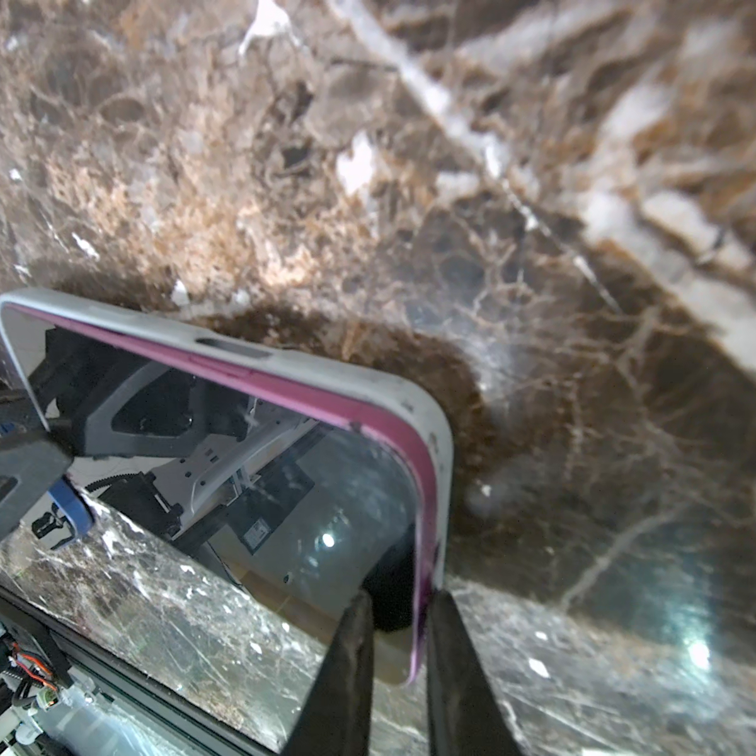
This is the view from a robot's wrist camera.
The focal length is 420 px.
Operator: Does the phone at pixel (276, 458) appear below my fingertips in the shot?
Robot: No
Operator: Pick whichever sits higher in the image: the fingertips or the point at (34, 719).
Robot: The fingertips
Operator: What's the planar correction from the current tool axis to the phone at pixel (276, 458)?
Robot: Left 2.9 cm; up 2.3 cm
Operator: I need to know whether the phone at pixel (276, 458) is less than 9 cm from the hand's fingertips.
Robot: Yes
